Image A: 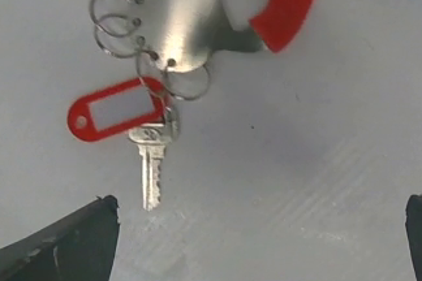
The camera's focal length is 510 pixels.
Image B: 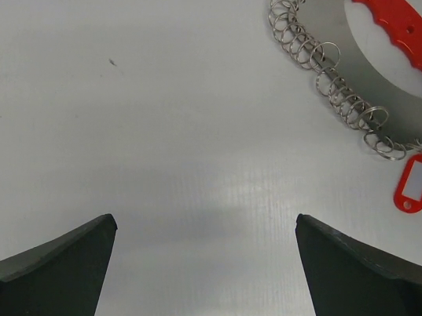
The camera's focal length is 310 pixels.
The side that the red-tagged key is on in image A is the left.
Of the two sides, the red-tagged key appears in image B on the right.
